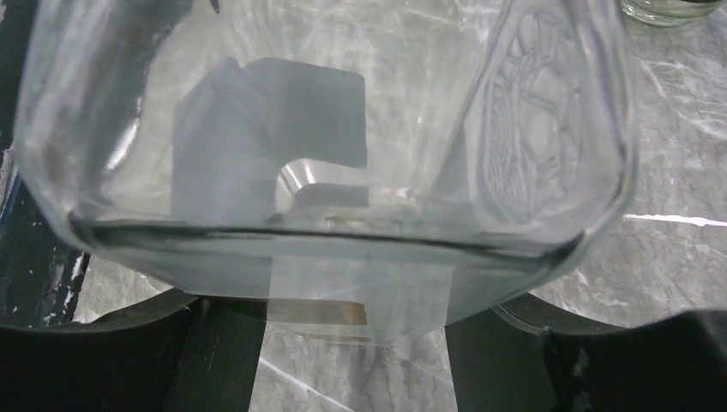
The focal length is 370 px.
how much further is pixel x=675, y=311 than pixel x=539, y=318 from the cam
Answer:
5.5 in
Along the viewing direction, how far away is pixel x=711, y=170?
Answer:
9.2 in
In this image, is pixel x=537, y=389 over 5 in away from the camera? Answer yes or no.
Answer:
no
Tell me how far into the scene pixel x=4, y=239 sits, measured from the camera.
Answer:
9.7 in
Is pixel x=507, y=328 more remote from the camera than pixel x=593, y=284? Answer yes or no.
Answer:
no
